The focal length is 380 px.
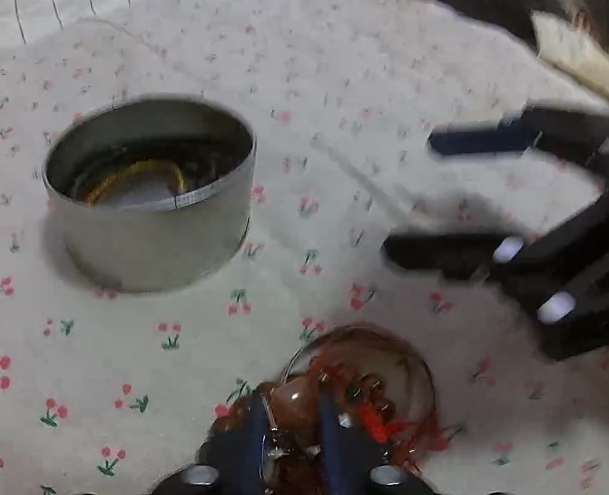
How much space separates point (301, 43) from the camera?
1.135ft

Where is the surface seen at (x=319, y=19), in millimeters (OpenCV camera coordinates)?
(21, -281, 405)

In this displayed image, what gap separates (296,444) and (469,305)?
12.1 centimetres

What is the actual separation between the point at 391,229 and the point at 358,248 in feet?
0.087

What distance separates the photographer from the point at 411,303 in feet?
0.595

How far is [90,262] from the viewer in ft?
0.472

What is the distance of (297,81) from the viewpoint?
11.42 inches

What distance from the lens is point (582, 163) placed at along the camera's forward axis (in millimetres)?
144

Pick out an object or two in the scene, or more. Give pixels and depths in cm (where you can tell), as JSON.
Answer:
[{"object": "gold chain", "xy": [142, 176]}, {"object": "round metal tin", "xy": [154, 249], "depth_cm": 14.1}]

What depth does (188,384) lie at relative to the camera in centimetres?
13.4

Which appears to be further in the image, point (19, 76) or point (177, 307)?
point (19, 76)

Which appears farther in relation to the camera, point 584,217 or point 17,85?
point 17,85

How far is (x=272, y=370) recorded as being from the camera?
5.79 inches

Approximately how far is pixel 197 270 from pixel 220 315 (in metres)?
0.023

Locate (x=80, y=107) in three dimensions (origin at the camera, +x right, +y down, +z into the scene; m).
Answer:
(-0.165, -0.113, 0.239)

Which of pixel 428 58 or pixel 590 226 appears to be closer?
pixel 590 226

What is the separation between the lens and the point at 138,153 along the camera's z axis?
200mm
